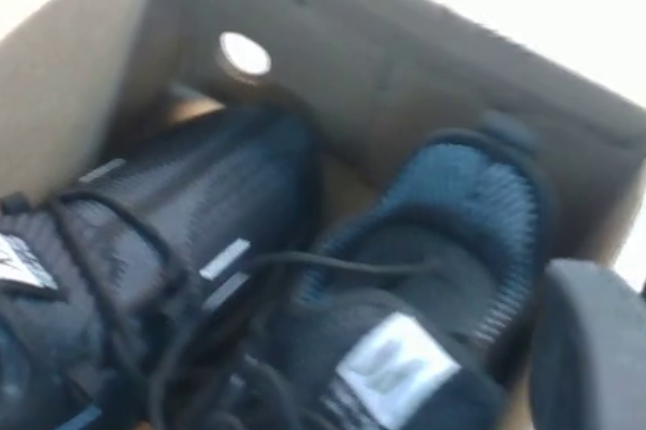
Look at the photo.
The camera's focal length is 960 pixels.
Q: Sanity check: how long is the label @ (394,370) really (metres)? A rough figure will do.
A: 0.04 m
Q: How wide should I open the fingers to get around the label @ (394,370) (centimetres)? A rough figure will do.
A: 3 cm
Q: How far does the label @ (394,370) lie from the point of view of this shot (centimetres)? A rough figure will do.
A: 29 cm
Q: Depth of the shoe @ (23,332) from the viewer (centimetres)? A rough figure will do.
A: 29 cm
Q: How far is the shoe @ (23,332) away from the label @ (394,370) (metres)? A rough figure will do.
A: 0.11 m
